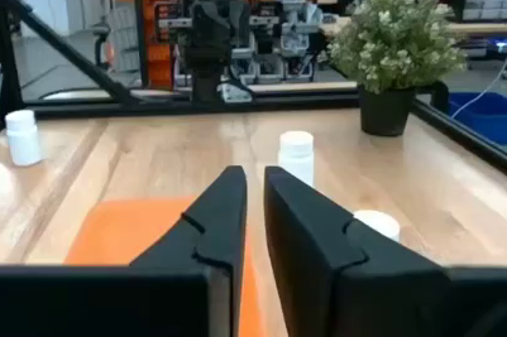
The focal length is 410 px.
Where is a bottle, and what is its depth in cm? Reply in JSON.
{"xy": [295, 154], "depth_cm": 43.9}
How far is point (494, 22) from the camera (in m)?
2.303
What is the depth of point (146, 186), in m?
0.500
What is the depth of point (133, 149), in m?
0.605
